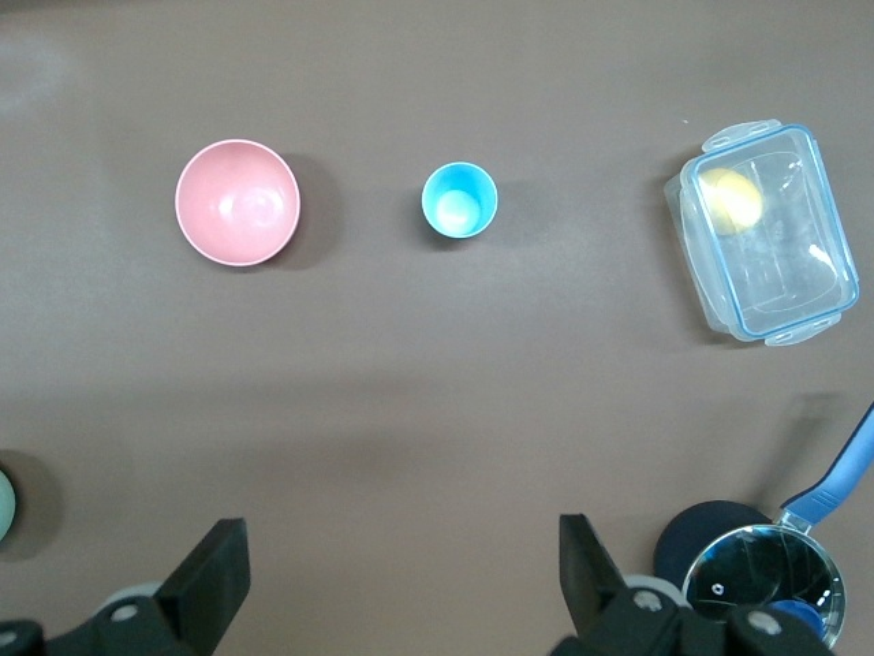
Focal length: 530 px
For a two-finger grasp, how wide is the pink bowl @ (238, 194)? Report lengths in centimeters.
About 13 centimeters
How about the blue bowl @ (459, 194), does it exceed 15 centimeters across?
No
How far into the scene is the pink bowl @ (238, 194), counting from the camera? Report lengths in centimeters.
About 60 centimeters
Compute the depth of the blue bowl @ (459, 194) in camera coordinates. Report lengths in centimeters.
About 60 centimeters
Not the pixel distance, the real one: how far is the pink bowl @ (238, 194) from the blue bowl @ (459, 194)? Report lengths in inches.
About 10 inches
